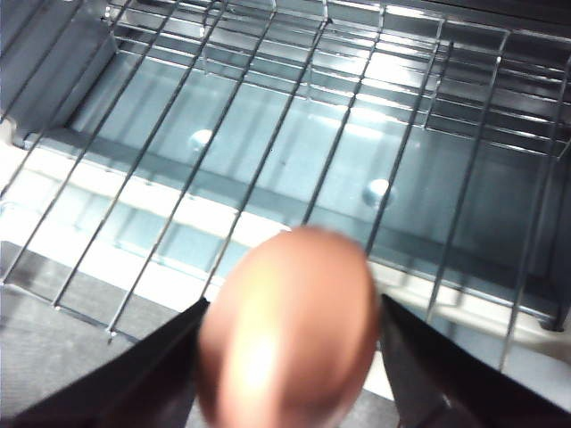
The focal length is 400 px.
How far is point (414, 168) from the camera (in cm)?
20.4
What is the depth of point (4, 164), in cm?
20.9
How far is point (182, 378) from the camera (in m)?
0.097
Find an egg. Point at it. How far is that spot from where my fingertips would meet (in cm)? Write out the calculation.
Where the fingertips would meet: pixel (295, 309), depth ≈ 12.3 cm
Egg: pixel (288, 336), depth ≈ 9.0 cm
Forward = object depth - fingertip depth = 9.0 - 12.3 = -3.3 cm
Right of the fingertips ≈ -0.2 cm
Down from the fingertips ≈ -0.2 cm
Total distance = sqrt(forward^2 + right^2 + down^2) = sqrt((-3.3)^2 + (-0.2)^2 + (-0.2)^2) = 3.3 cm
